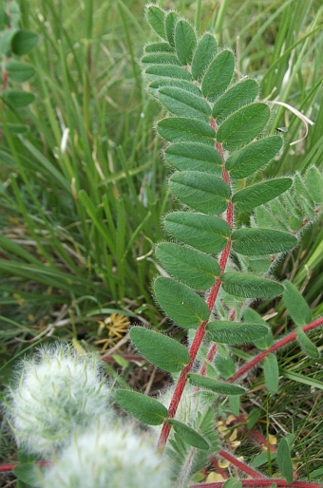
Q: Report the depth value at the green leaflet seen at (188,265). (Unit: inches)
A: 10.3 inches.
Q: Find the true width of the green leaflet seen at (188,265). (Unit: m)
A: 0.011 metres.
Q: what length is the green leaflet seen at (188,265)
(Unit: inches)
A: 0.8 inches.
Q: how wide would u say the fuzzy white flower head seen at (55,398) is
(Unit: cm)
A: 3.5 centimetres.
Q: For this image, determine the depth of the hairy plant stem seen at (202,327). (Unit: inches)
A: 10.5 inches.
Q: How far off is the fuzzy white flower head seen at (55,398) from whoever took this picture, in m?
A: 0.250 metres.
